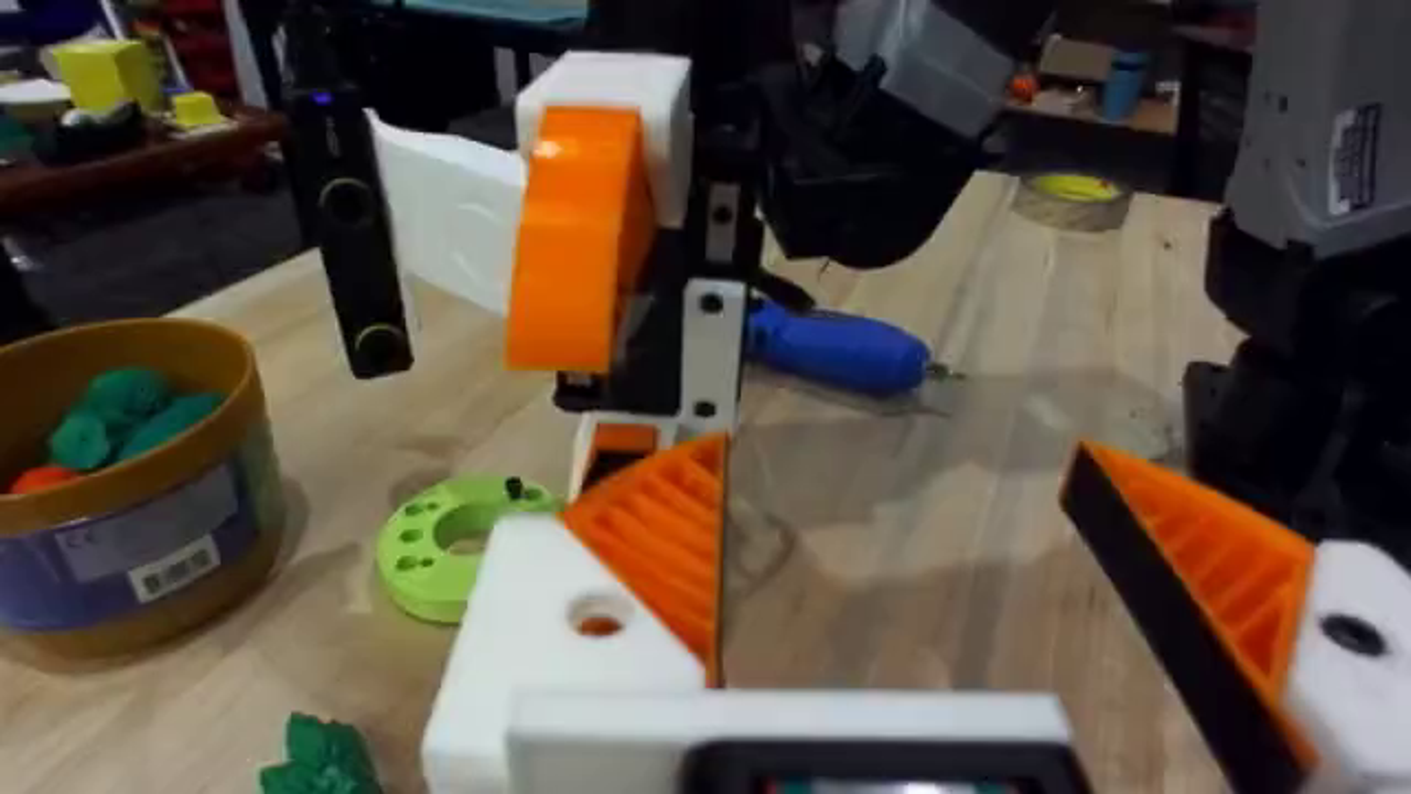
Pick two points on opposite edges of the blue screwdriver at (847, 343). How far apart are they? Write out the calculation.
True size ≈ 4.7 cm
Edges: (838, 386), (854, 315)
Apparent size = √((854 - 838)² + (386 - 315)²) = 73 px
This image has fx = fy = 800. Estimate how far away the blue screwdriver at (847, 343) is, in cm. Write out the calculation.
Depth = focal length · true size / apparent size = 800 · 4.7 / 73 = 51.5 cm
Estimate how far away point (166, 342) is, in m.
0.40
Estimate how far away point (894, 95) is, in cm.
30.0
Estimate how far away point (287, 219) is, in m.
3.13
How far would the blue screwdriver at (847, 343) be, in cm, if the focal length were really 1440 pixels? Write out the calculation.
Depth = focal length · true size / apparent size = 1440 · 4.7 / 73 = 92.7 cm
